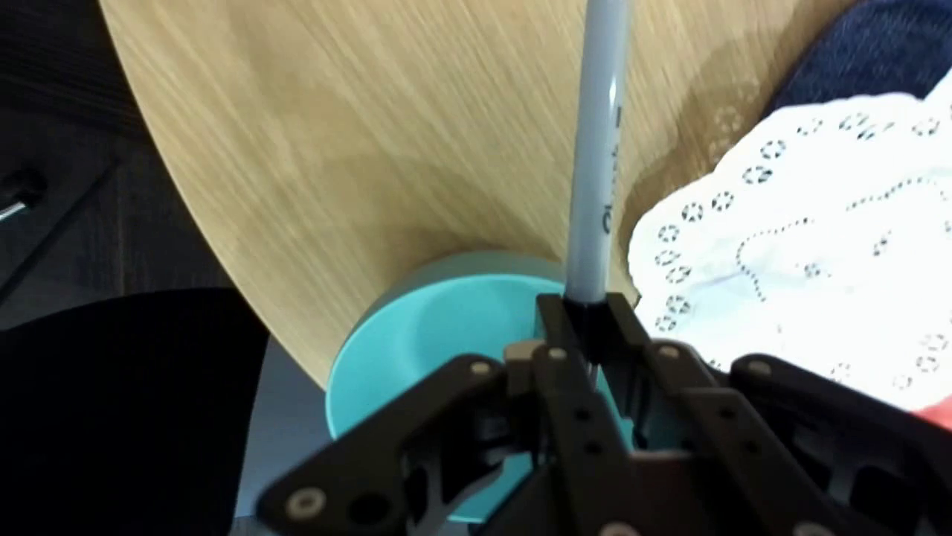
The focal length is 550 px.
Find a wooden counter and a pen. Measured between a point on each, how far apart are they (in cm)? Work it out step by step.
Wooden counter: pixel (335, 112), depth ≈ 25.3 cm
Pen: pixel (596, 164), depth ≈ 14.6 cm
Difference across the image ≈ 10.8 cm
Depth difference = 25.3 − 14.6 = 10.7 cm
Straight-line distance = √(difference across the image² + depth difference²) = √(10.8² + 10.7²) = 15.2 cm
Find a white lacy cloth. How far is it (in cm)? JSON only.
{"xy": [804, 252], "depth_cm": 28.2}
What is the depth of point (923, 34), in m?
0.227
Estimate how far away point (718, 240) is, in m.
0.282
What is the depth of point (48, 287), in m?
1.170
